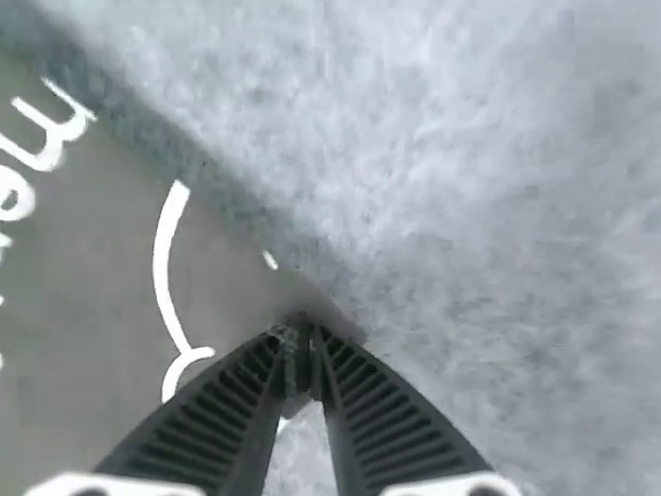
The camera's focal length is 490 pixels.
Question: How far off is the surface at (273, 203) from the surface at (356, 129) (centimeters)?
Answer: About 3.1 centimeters.

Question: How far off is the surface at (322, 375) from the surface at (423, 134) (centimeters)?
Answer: About 7.2 centimeters.

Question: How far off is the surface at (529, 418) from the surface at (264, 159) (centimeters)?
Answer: About 11.3 centimeters.

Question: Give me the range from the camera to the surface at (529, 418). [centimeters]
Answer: About 15.2 centimeters.

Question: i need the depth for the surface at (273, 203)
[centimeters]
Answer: About 13.8 centimeters.

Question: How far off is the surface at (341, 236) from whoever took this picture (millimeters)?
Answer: About 141 millimeters.

